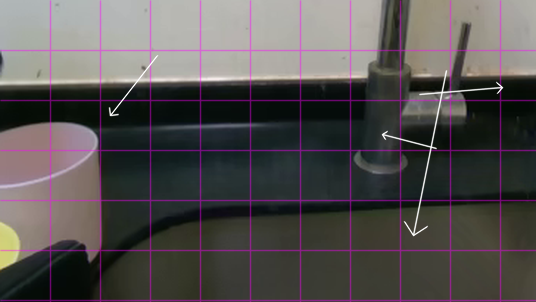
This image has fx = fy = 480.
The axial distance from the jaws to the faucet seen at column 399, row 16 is thirty-one centimetres.
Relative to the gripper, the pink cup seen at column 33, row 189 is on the left.
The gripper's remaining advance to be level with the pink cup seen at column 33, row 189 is fourteen centimetres.
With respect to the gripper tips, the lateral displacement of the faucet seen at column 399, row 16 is six centimetres to the right.
